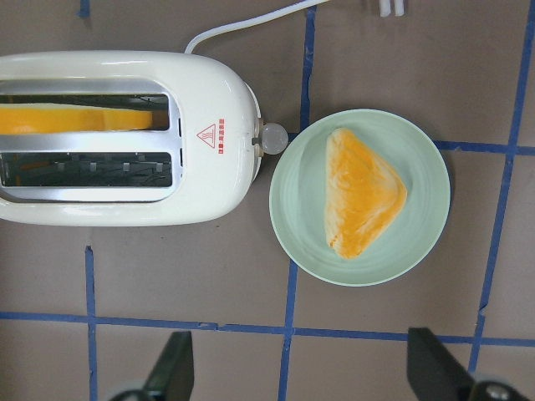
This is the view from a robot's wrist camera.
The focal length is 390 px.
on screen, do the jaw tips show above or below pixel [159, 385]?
In the frame, the jaw tips are above pixel [159, 385].
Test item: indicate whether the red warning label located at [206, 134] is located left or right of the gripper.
From the hand's current position, the red warning label located at [206, 134] is to the left.
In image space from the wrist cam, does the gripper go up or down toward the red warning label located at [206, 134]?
For pointing at the red warning label located at [206, 134], the required shift in the wrist image is up.
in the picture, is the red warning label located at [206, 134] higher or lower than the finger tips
In the picture, the red warning label located at [206, 134] appears higher than the finger tips.
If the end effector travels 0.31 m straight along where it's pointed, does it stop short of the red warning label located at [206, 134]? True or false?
False
